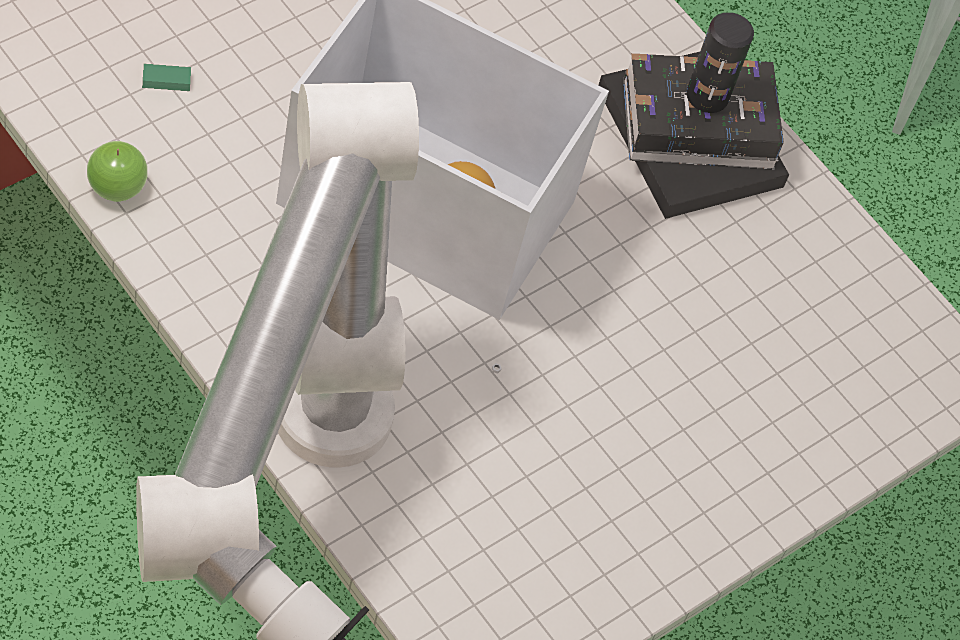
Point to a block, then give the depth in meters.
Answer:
[166,77], 2.938 meters

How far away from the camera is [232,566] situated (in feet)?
7.648

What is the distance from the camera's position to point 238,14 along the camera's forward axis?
9.920ft

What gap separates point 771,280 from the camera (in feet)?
9.606

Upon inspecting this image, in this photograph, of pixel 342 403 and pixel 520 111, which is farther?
pixel 520 111

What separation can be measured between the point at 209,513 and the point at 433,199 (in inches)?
21.58

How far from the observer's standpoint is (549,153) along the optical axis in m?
2.888

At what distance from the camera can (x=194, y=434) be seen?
2.376 m

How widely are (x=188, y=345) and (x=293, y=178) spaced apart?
0.233 meters

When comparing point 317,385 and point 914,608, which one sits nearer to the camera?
point 317,385

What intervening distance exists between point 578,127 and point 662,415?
1.138 ft

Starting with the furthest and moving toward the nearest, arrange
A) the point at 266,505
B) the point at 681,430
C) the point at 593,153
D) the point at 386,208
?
the point at 266,505 > the point at 593,153 > the point at 681,430 > the point at 386,208

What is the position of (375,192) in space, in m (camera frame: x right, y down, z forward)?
(-0.106, -0.130, 2.479)

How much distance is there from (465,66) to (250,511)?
725mm

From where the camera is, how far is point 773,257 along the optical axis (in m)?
2.946

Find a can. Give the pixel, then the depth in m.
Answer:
(719, 62), 2.863 m

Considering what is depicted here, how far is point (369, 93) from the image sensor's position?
2.445 meters

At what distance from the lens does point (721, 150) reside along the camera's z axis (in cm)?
295.0

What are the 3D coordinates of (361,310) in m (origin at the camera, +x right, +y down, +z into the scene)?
(-0.124, -0.010, 2.545)
